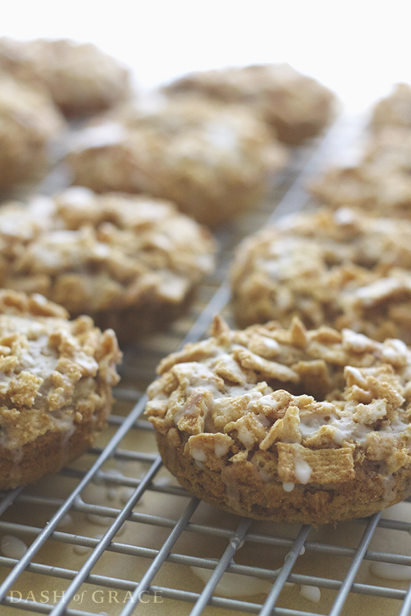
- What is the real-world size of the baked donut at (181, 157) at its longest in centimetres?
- 7.8 centimeters
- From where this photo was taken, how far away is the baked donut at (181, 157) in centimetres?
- 35.9 centimeters
